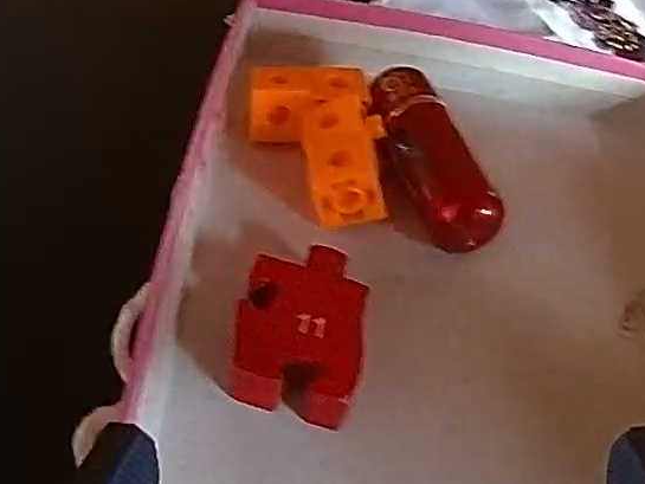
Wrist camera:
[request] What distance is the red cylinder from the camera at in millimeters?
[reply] 226
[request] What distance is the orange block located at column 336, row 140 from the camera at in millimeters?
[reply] 220
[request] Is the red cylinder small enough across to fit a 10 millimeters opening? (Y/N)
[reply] N
